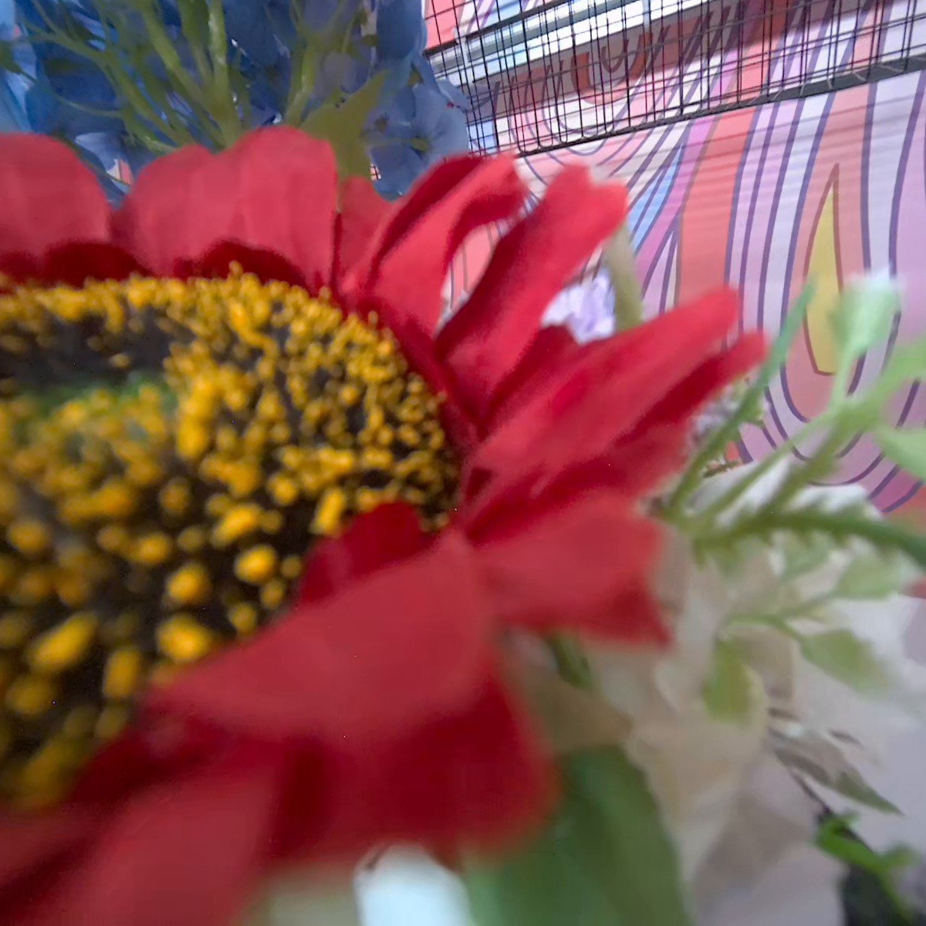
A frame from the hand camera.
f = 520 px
Prompt: How big is the sideways gap from the hand to the red flower @ (268,779), and which way (mm)? Roughly is fine.
Response: Left 21 mm.

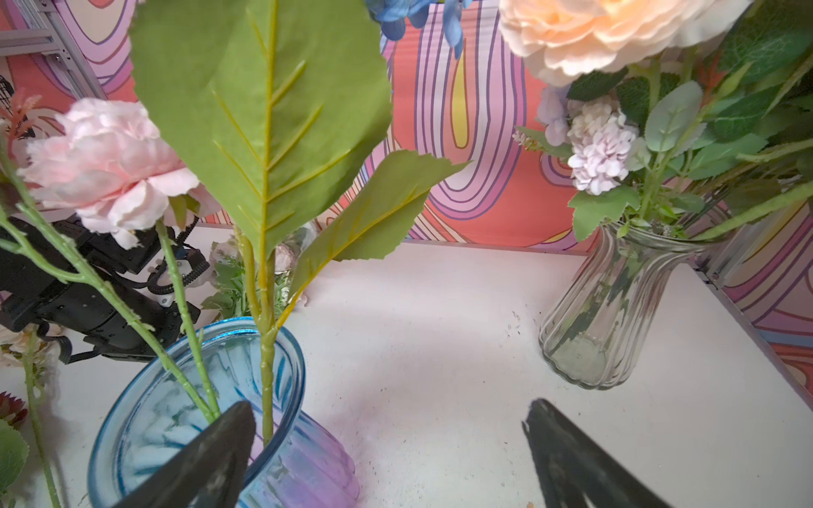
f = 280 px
Prompt: How big is the sideways gap from the hand to the vase @ (597,323), and which way (mm)? Roughly is fine.
Response: Right 234 mm.

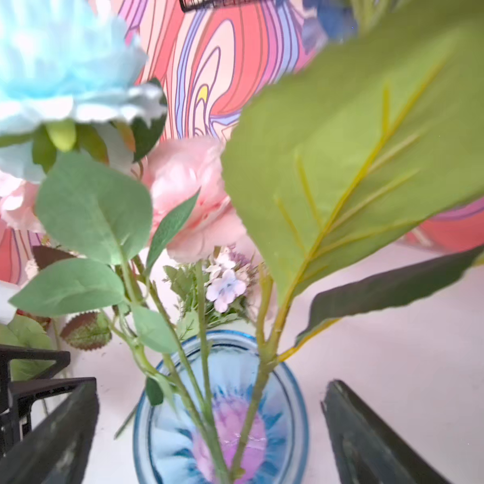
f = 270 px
Prompt: How big is the sideways gap from the hand to the vase @ (171,456), and which way (mm)? Roughly is fine.
Response: Left 23 mm.

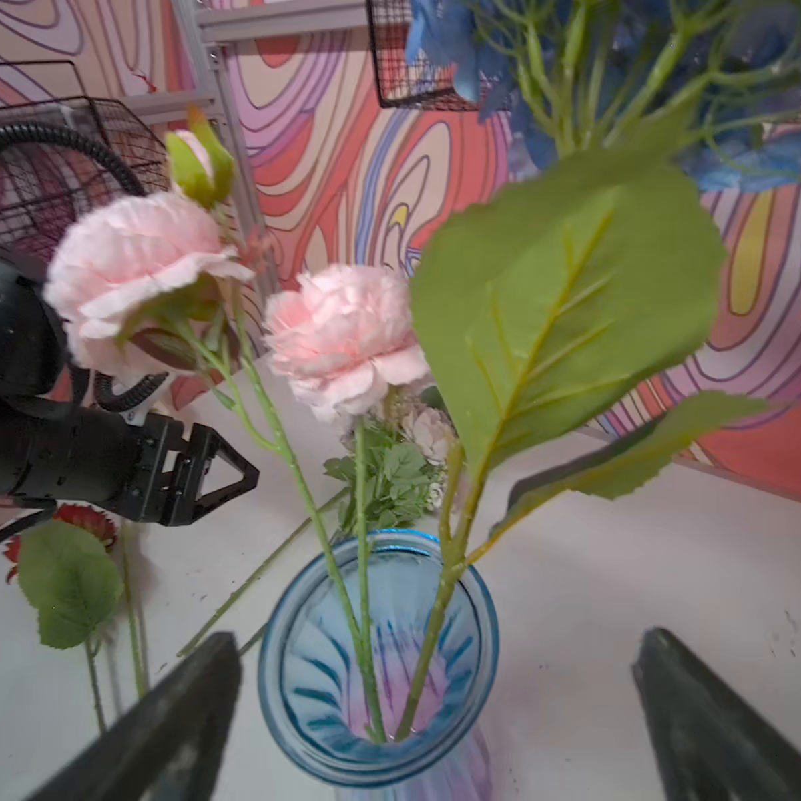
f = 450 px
Prompt: How big is the sideways gap from the hand to the pink bloom @ (341,338), and which way (mm)? Roughly is fine.
Response: Left 36 mm.

